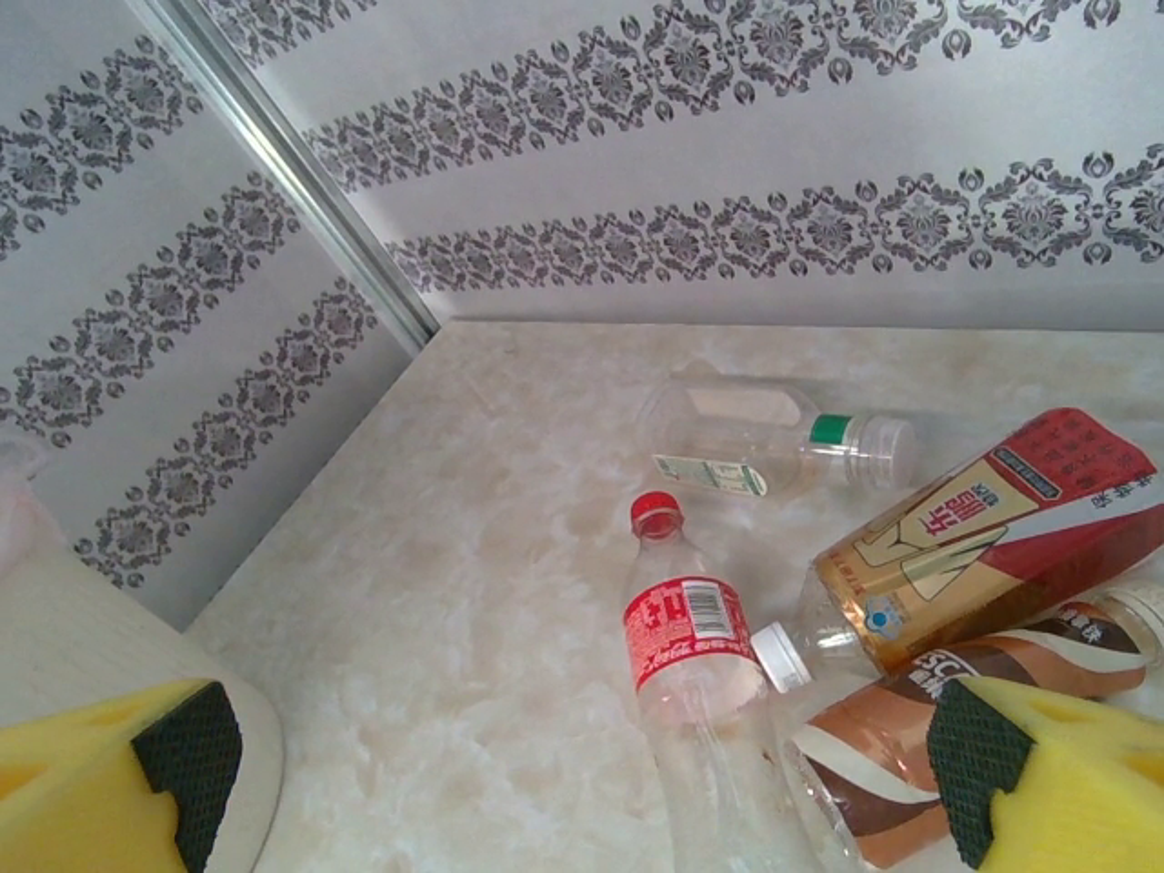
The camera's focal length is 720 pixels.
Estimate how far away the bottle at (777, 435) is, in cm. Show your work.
Real size ≈ 6.8 cm
Endpoints: (771, 493), (783, 385)
Size in pixels = √((783 - 771)² + (493 - 385)²) = 109 px
Depth = focal length × real size / size in pixels = 720 × 6.8 / 109 = 44.9 cm
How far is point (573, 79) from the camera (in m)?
0.49
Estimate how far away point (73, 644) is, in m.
0.37
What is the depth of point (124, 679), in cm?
39.9
